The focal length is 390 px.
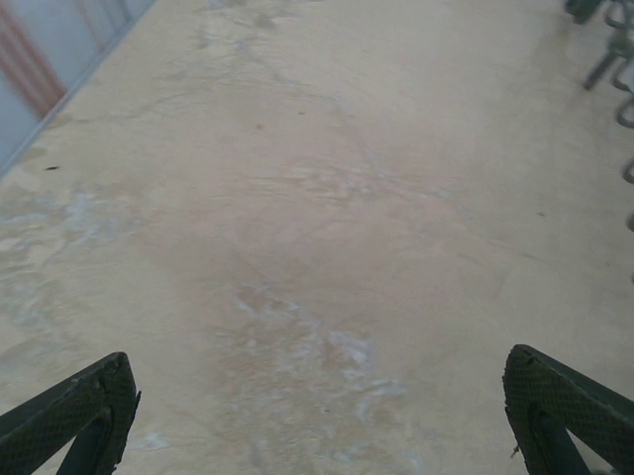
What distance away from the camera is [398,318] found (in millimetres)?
189

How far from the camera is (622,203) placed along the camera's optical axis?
8.87 inches

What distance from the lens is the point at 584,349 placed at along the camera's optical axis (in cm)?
18.5

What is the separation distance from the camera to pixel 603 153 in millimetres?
243

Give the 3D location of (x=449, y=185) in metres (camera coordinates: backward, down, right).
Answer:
(-0.228, -0.029, 0.080)

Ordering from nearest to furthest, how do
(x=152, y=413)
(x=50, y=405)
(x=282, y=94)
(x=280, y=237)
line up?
1. (x=50, y=405)
2. (x=152, y=413)
3. (x=280, y=237)
4. (x=282, y=94)

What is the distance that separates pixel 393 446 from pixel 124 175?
0.200m

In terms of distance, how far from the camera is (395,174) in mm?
230

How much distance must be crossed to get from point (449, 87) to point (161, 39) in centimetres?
21.0

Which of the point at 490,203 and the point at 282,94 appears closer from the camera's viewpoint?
the point at 490,203

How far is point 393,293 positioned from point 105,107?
0.214 m

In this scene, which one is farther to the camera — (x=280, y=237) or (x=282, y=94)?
(x=282, y=94)

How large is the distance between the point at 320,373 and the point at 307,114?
16.0 centimetres

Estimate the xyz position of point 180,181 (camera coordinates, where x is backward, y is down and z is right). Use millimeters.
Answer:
(-222, -31, -76)

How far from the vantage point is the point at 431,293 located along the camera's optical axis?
0.196 metres

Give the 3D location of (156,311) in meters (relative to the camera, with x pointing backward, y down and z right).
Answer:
(-0.186, 0.037, -0.076)

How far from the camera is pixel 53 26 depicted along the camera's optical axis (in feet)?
0.947

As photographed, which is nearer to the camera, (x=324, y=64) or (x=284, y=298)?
(x=284, y=298)

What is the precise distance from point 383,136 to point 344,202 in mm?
57

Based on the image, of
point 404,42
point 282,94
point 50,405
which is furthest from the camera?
point 404,42

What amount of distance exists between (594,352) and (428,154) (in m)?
0.136

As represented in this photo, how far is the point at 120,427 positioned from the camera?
0.090 meters

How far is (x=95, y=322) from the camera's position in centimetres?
18.3
